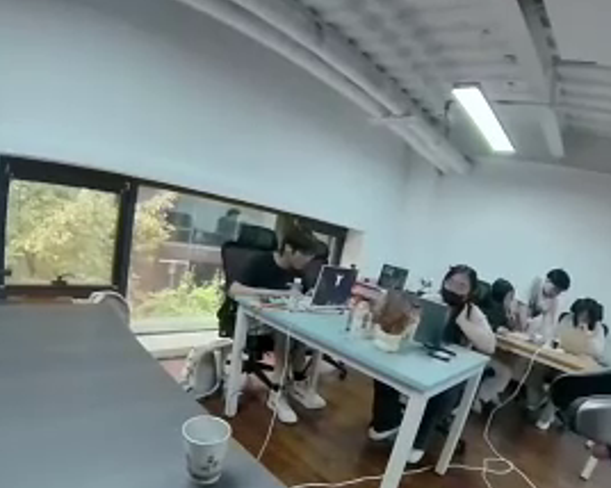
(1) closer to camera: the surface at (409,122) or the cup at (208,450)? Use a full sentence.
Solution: Of the cup at (208,450) and the surface at (409,122), the one nearer the lens is the cup at (208,450).
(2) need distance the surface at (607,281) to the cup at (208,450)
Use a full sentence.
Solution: The actual distance between the surface at (607,281) and the cup at (208,450) is close to 4.28 m.
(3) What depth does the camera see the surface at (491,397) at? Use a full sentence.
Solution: As far as I can tell, the surface at (491,397) is 2.58 m from the camera.
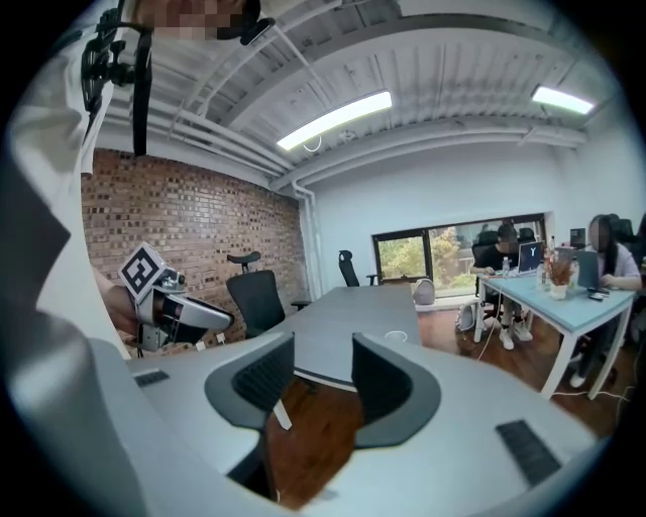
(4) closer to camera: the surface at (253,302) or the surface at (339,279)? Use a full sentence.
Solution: Of the surface at (339,279) and the surface at (253,302), the one nearer the lens is the surface at (253,302).
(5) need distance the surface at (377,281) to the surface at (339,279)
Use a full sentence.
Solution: The actual distance between the surface at (377,281) and the surface at (339,279) is close to 0.68 m.
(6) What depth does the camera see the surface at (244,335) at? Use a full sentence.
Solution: As far as I can tell, the surface at (244,335) is 1.68 m from the camera.
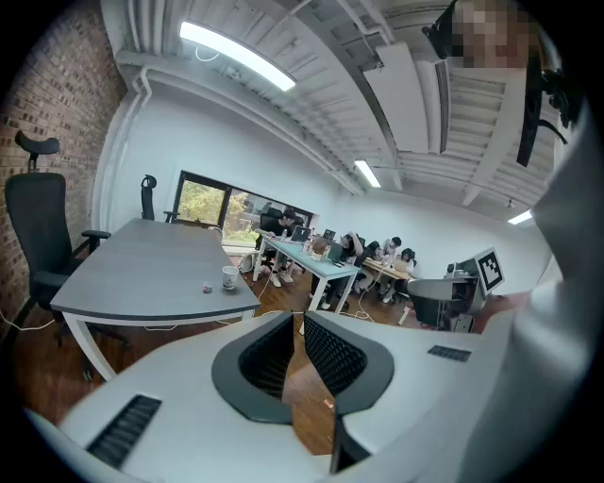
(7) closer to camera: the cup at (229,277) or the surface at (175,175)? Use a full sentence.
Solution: Of the surface at (175,175) and the cup at (229,277), the one nearer the lens is the cup at (229,277).
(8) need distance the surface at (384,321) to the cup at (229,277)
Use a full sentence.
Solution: The actual distance between the surface at (384,321) and the cup at (229,277) is close to 2.54 m.
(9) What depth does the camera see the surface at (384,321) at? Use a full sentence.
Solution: As far as I can tell, the surface at (384,321) is 2.01 m from the camera.
